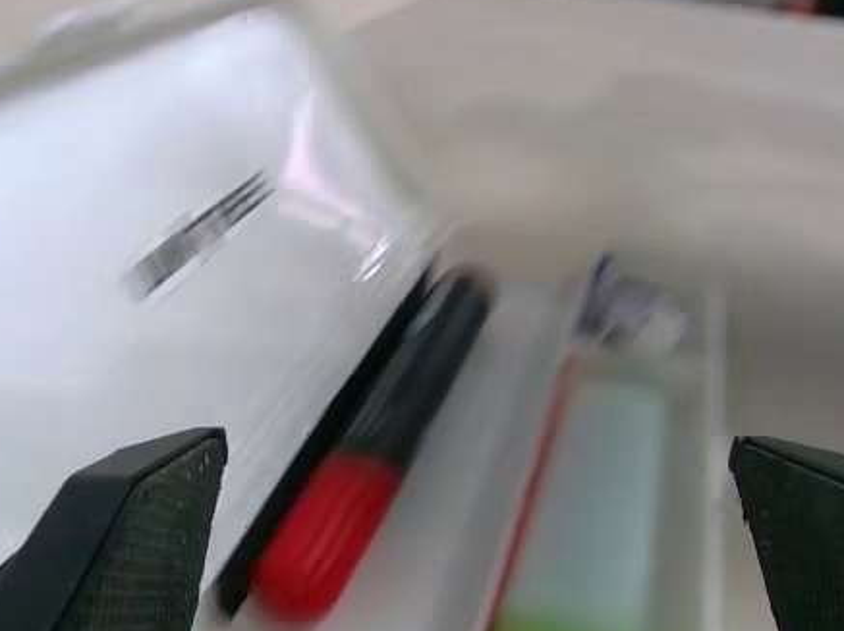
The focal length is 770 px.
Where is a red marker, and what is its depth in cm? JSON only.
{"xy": [302, 574], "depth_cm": 13.7}
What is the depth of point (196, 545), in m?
0.092
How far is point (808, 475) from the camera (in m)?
0.083
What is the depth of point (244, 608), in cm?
13.9
